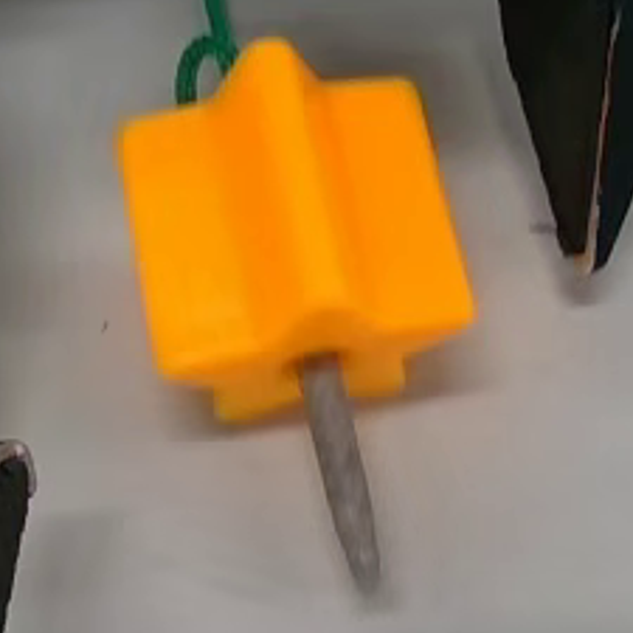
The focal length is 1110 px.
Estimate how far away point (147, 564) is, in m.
0.12
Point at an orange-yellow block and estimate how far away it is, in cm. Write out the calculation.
Pixel: (288, 206)
Edge pixels: (256, 44), (318, 353)
Apparent span = sqrt((318 - 256)^2 + (353 - 44)^2) = 315 px
Actual span ≈ 3.2 cm
Depth = focal length * actual span / apparent span = 1110 * 3.2 / 315 = 11.3 cm
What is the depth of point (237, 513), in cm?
12.1
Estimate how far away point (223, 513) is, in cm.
12.1
